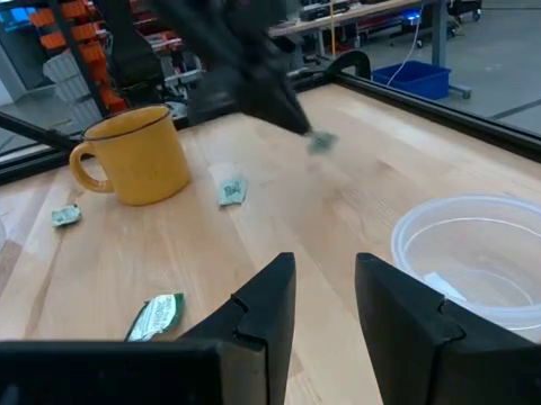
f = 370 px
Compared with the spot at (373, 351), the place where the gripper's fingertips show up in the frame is higher.
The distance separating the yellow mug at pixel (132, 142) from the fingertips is 36 centimetres.
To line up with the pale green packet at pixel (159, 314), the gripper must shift left.
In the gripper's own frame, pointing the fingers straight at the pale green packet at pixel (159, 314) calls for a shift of 11 centimetres left and 12 centimetres down.
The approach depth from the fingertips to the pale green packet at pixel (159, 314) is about 14 centimetres.
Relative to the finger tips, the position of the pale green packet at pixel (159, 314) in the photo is lower.
